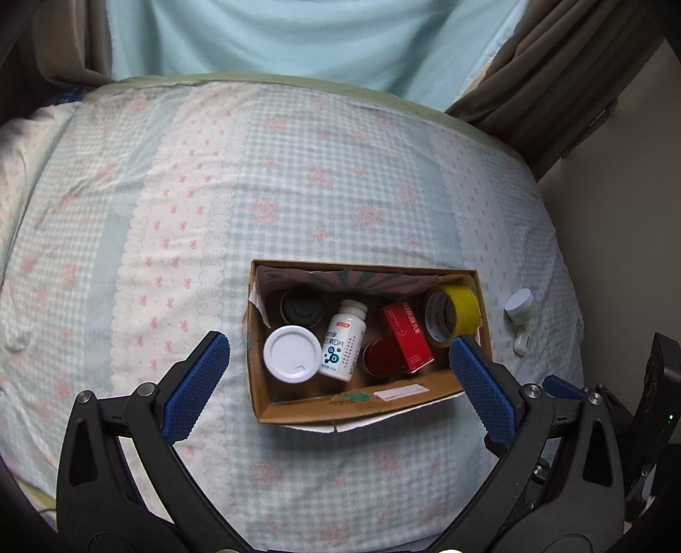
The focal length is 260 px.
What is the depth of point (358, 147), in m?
0.505
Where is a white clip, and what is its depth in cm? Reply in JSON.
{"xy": [521, 340], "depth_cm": 44.3}
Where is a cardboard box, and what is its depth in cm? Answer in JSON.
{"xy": [354, 406], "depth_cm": 26.4}
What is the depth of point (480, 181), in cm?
58.7
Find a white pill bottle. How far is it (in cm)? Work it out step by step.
Location: (343, 340)
Edges: (326, 334), (360, 344)
Apparent size = sqrt((360 - 326)^2 + (344 - 334)^2) = 35 px
True size ≈ 4.7 cm
Depth = focal length * true size / apparent size = 260 * 4.7 / 35 = 34.9 cm
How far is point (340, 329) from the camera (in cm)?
32.7
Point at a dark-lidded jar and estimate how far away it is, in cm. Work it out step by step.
Location: (301, 304)
Edges: (281, 302), (326, 312)
Apparent size = sqrt((326 - 281)^2 + (312 - 302)^2) = 46 px
True size ≈ 5.8 cm
Depth = focal length * true size / apparent size = 260 * 5.8 / 46 = 32.8 cm
